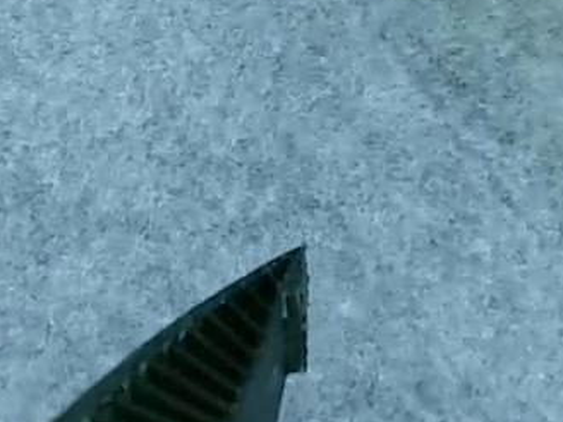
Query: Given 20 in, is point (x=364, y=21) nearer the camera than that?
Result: yes
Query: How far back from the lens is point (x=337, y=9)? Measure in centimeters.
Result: The camera is 20.3 cm from point (x=337, y=9).
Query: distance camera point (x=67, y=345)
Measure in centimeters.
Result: Maybe 19.0 cm.
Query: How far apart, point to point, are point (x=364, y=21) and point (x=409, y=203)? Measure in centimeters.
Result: Just about 5.1 cm.
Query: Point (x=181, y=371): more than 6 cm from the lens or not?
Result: yes
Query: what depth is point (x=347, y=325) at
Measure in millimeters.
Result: I'd say 180 mm.
